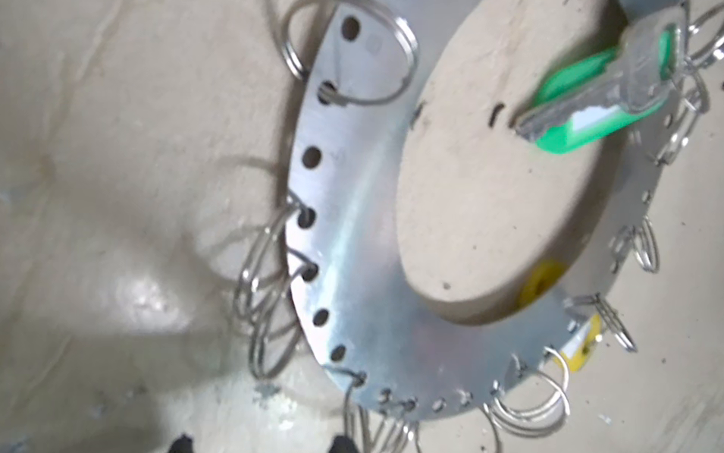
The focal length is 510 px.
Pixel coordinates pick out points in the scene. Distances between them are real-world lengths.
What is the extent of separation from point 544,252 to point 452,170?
5.7cm

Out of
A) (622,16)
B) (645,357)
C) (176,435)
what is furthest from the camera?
(645,357)

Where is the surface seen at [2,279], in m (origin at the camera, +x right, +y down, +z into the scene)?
(-0.054, 0.008, 0.069)

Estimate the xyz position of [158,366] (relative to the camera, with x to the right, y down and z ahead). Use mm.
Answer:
(-38, 25, 93)

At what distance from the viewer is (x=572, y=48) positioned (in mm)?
144

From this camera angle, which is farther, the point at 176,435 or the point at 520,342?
the point at 520,342

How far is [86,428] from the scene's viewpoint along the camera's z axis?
0.088m

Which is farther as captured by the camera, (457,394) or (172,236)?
(457,394)

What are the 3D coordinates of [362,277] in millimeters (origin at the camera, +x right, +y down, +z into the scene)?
(-1, 10, 118)

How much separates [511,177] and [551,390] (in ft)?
0.316

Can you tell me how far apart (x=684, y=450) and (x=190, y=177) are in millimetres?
376

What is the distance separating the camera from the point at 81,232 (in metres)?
0.074

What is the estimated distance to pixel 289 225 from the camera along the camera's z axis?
100 millimetres

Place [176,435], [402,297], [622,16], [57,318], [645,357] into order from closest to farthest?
[57,318] → [176,435] → [402,297] → [622,16] → [645,357]

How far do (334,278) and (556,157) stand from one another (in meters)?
0.080

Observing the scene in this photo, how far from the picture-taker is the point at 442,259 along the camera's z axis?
140mm

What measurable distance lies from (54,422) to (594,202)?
0.162 meters

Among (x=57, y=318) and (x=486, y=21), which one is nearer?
(x=57, y=318)

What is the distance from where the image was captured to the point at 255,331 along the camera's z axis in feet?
0.347

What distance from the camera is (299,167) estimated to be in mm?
96

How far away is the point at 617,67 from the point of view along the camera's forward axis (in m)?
0.144

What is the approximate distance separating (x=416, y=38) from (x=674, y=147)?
0.136m

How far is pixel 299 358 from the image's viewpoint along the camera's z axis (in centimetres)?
11.8
